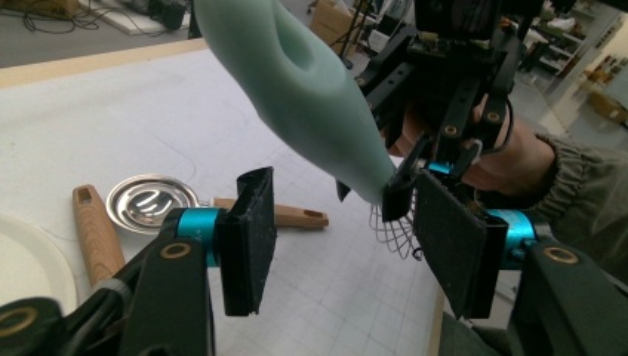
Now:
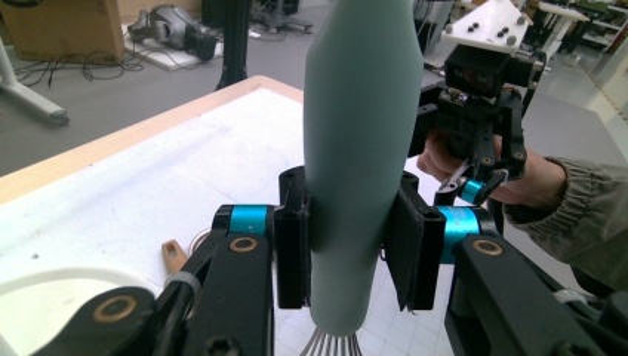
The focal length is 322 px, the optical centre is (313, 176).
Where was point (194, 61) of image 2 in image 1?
[159, 28]
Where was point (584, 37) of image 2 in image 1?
[540, 60]
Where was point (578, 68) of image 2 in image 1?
[534, 87]
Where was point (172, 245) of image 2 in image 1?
[87, 191]
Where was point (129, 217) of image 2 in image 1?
[34, 154]
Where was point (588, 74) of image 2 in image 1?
[542, 94]
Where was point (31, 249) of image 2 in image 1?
out of view
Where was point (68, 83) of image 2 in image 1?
[3, 31]
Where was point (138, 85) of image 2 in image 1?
[91, 44]
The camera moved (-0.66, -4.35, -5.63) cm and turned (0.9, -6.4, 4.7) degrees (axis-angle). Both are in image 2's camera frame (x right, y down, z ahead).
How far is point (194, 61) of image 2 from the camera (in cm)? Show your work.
Same point in image 1: (159, 28)
Lens distortion: small
Without the rotation = (159, 28) rotated by (-0.9, 6.4, -4.7) degrees = (191, 52)
Shift in y = 52 - 61 = -9 px, too small to triangulate
Estimated depth ≈ 224.1 cm
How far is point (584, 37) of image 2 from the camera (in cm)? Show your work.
Same point in image 1: (540, 60)
Lens distortion: small
Without the rotation = (540, 60) rotated by (-0.9, 6.4, -4.7) degrees = (586, 34)
Shift in y = 34 - 37 = -3 px, too small to triangulate
Estimated depth ≈ 464.5 cm
